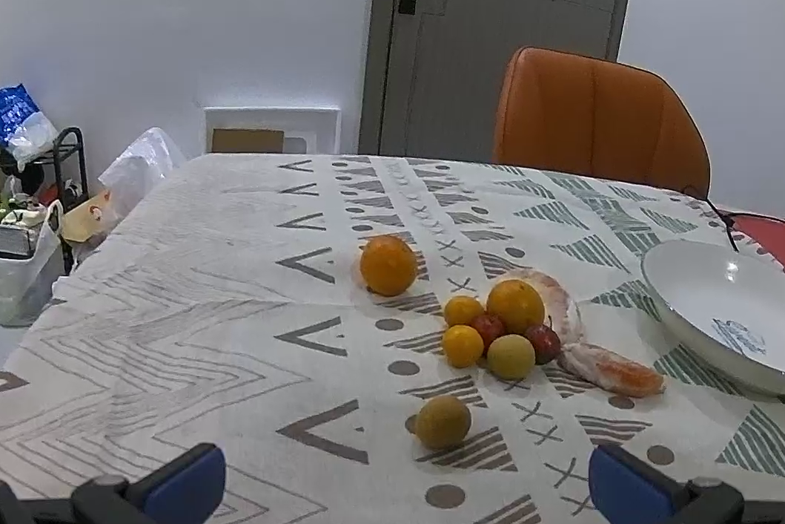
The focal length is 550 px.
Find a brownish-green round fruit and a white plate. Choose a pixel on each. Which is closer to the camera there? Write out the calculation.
Brownish-green round fruit: pixel (442, 422), depth: about 26.2 cm
White plate: pixel (734, 308), depth: about 42.9 cm
Compare the depths: 26.2 < 42.9
Closer to the camera: brownish-green round fruit
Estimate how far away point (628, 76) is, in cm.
95.3
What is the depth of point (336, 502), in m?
0.23
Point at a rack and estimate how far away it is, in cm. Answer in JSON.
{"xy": [63, 148], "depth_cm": 154.5}
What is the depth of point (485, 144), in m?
1.87
